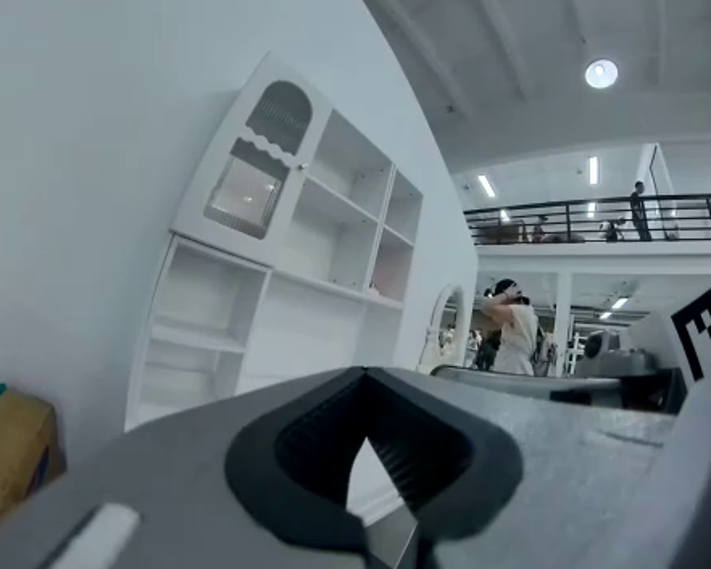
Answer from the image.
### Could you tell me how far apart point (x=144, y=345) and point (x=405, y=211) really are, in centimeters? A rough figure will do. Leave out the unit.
119

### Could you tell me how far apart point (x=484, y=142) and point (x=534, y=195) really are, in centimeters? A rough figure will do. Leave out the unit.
167

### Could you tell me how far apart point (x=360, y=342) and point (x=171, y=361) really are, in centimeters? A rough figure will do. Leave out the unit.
84

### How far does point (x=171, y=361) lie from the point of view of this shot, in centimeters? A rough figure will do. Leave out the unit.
69

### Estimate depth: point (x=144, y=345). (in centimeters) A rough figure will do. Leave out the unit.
47

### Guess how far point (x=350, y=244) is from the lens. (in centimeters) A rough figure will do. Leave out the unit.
105

